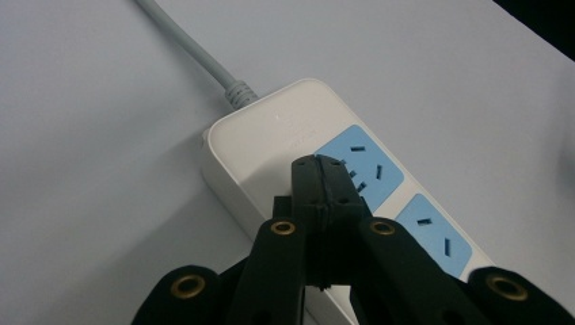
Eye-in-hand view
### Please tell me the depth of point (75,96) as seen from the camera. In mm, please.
Maybe 129 millimetres.

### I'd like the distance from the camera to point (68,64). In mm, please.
Around 134 millimetres.

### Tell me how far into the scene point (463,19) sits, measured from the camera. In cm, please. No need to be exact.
About 30 centimetres from the camera.

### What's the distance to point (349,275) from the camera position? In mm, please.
80 millimetres, roughly.

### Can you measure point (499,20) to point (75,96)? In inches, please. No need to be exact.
About 16 inches, straight-line.

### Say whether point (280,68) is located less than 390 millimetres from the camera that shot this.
Yes

